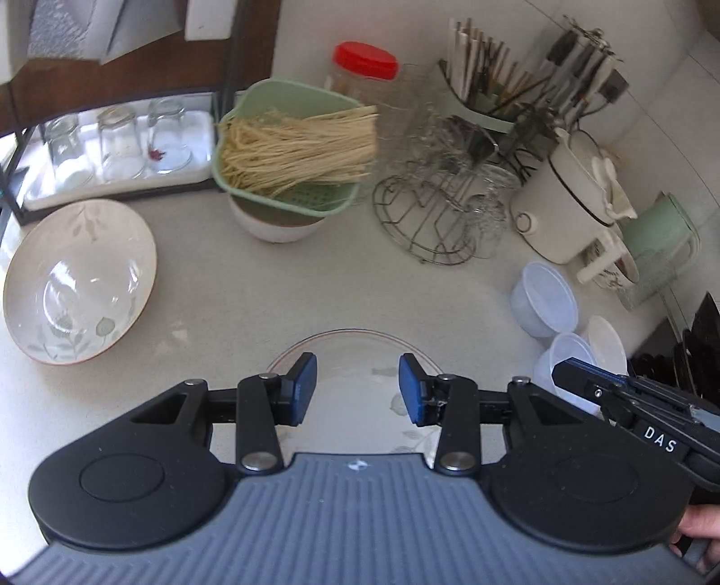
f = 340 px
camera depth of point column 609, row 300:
578 millimetres
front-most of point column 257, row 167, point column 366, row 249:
Point column 257, row 167
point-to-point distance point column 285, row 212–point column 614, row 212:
546 millimetres
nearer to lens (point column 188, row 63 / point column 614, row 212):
Point column 188, row 63
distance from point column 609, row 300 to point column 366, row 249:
562 millimetres
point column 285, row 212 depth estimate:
295 millimetres
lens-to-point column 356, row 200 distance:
446 millimetres
